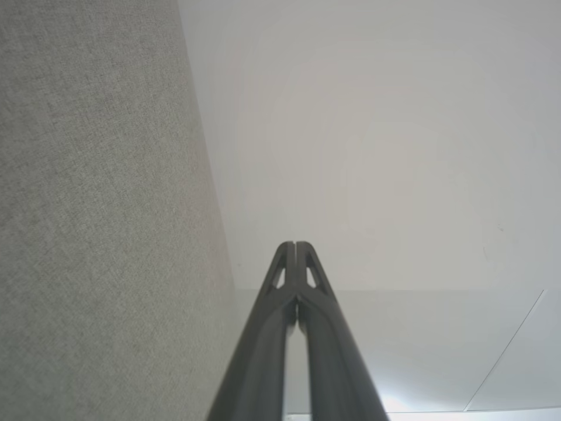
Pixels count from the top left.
Question: camera to the spot at x=125, y=88 distance pls
(1) 0.337 meters
(2) 0.216 meters
(3) 0.822 meters
(4) 0.526 meters
Answer: (2) 0.216 meters

Question: Out of the spot at x=93, y=210 and the spot at x=7, y=147, which one is the farther away?
(1) the spot at x=7, y=147
(2) the spot at x=93, y=210
Answer: (2) the spot at x=93, y=210

Question: The spot at x=175, y=76 further away than the spot at x=121, y=355?
(1) No
(2) Yes
Answer: (2) Yes

